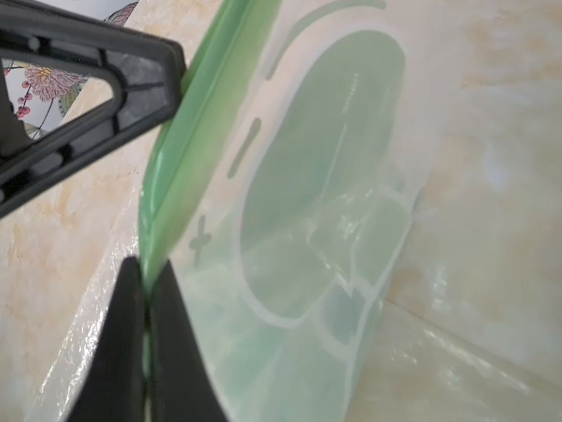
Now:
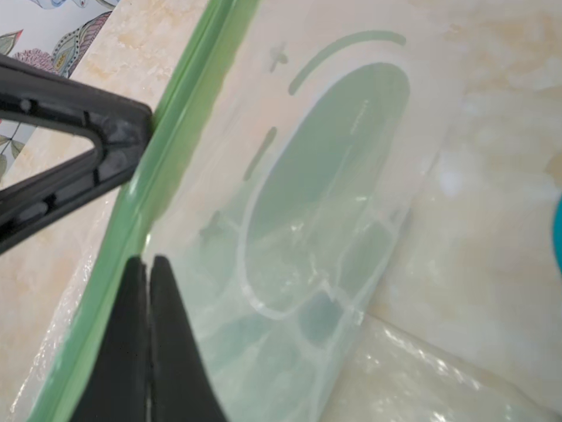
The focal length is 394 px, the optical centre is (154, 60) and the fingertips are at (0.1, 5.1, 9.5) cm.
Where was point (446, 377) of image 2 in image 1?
[492, 380]
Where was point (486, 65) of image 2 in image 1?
[538, 52]
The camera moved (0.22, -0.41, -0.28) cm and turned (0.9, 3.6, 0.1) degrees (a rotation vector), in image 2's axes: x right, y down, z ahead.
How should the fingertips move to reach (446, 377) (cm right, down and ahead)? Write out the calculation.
In image 1: (492, 380)
Lens distortion: small, but non-square pixels can throw off triangulation
Depth by eye ≈ 20.0 cm
Right of the camera ≈ 14.9 cm
Down from the camera ≈ 15.0 cm
Offset = (right, down, depth) − fingertips = (14.9, 15.0, 20.0) − (0.1, 5.1, 9.5) = (14.8, 9.9, 10.5) cm
Is that point where the fingertips would close? no
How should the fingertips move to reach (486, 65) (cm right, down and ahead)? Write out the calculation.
In image 1: (538, 52)
Lens distortion: small
Corrected for the turn = (538, 52) rotated by (-0.9, -3.6, -0.1) degrees = (492, 58)
Disparity in y = 58 − 65 = -7 px, too small to triangulate
Depth by eye ≈ 25.1 cm
Right of the camera = (x − centre x) × depth / focal length = (486 − 154) × 25.1 / 394 = 21.2 cm
Down from the camera = (y − centre y) × depth / focal length = (65 − 60) × 25.1 / 394 = 0.3 cm
Offset = (right, down, depth) − fingertips = (21.2, 0.3, 25.1) − (0.1, 5.1, 9.5) = (21.1, -4.8, 15.6) cm
Is that point where the fingertips would close? no
